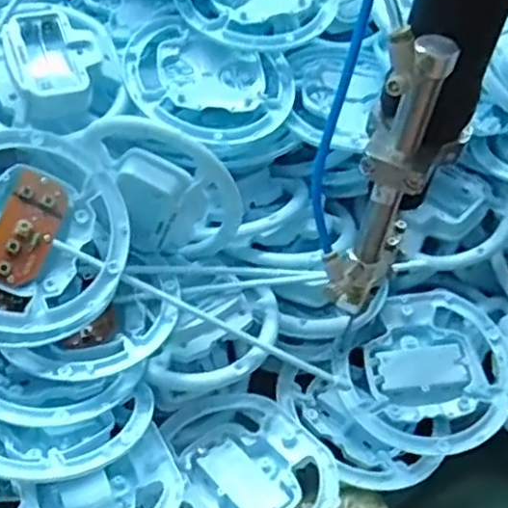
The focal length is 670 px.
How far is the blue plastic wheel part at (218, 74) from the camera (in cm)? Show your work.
Endpoints: (121, 52), (289, 114)
Real size ≈ 11.0 cm
Apparent size = √((289 - 121)² + (114 - 52)²) = 179 px
Distance from the camera = focal length × real size / apparent size = 670 × 11.0 / 179 = 41.2 cm
